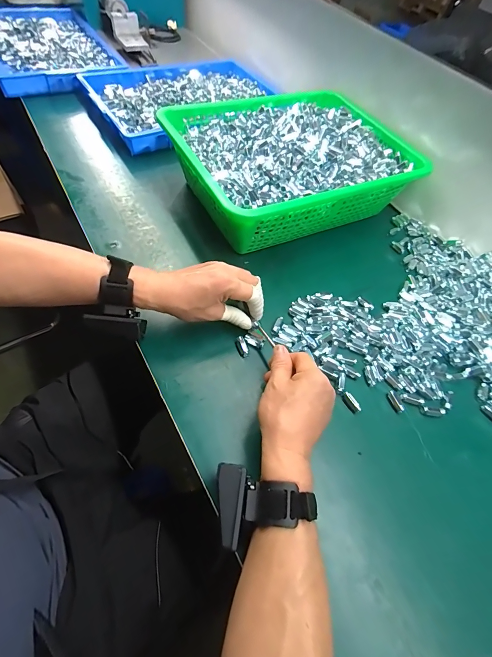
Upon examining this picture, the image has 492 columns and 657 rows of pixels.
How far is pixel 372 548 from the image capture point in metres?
0.33

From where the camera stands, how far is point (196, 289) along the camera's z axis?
0.38 metres

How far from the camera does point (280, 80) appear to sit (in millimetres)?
826

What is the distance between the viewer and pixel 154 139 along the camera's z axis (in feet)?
2.13

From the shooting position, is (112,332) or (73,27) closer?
(73,27)

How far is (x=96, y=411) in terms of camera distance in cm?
53.7

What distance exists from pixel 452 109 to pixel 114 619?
871 mm

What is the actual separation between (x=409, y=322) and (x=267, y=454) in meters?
0.31

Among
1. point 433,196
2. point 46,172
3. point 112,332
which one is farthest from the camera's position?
point 46,172

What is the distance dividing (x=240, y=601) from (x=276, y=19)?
3.490 feet

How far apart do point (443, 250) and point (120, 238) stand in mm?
557

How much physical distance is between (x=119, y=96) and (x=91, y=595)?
0.92 metres

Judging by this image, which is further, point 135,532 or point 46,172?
point 46,172

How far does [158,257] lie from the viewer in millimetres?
514

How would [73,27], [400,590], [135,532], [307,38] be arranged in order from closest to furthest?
[400,590], [135,532], [307,38], [73,27]

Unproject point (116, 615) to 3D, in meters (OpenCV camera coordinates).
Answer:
(-0.151, 0.334, 0.377)

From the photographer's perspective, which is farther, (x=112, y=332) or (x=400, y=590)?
(x=112, y=332)

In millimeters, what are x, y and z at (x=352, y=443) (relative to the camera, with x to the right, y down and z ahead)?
(129, 138, 390)

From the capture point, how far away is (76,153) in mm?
640

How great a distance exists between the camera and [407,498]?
1.182 ft

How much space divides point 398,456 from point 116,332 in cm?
107.8

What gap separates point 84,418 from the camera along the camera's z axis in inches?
20.18

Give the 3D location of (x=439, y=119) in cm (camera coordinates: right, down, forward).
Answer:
(33.2, -35.9, 55.6)
